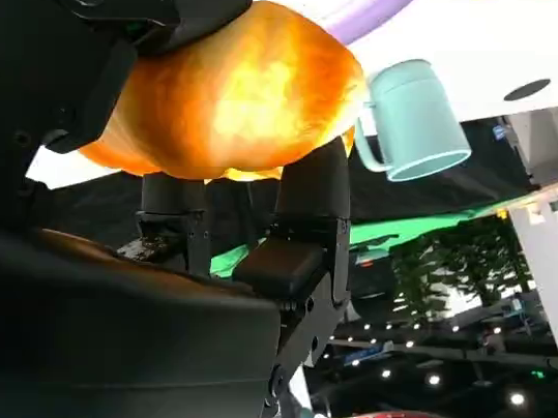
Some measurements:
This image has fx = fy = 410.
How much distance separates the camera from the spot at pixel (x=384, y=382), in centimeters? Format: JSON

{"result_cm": 451.0}

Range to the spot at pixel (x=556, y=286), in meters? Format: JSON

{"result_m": 2.489}

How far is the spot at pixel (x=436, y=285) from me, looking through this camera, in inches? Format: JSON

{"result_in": 156.5}

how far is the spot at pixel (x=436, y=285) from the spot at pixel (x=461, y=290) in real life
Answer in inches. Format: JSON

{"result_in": 9.8}

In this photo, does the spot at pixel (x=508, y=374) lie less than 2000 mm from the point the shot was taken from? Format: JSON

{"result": false}

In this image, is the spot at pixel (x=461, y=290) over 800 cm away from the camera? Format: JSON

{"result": false}

